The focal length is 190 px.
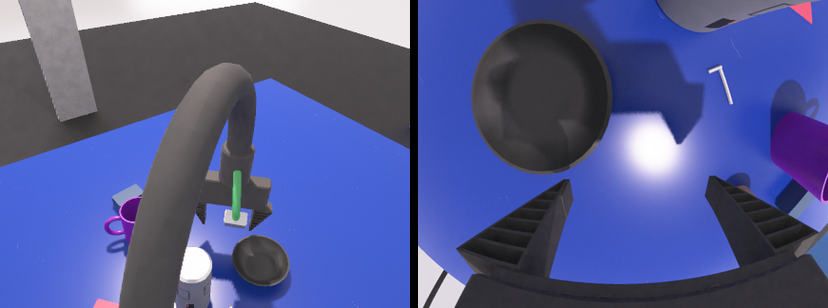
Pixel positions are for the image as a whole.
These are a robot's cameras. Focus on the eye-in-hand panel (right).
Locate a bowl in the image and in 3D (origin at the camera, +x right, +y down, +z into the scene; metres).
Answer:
(542, 96), at (-0.065, -0.046, 0.135)

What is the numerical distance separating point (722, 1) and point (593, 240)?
245mm

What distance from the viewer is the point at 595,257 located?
221 mm

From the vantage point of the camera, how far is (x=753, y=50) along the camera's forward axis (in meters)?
0.12

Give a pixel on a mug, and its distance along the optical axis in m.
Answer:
(803, 152), 0.114 m

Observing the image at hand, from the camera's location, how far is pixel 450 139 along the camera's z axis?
0.488 ft

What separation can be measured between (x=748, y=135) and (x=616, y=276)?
261mm

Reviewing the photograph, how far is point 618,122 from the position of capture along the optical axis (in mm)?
150

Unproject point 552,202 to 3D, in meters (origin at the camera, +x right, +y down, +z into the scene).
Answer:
(-0.036, 0.025, 0.090)

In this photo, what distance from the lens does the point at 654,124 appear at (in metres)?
0.15

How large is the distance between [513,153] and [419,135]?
189mm

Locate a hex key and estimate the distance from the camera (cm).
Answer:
(723, 79), 13.3 cm

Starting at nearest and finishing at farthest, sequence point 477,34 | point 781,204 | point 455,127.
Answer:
1. point 477,34
2. point 455,127
3. point 781,204

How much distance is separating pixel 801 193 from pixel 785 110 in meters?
0.12

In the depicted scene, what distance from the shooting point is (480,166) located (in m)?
0.16

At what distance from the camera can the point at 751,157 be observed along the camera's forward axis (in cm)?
16.7

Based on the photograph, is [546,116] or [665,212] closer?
[546,116]

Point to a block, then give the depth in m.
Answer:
(795, 200), 0.170 m

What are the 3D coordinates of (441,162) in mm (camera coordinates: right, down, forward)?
(-235, 11, 160)

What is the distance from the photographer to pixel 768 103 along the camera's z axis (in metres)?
0.14
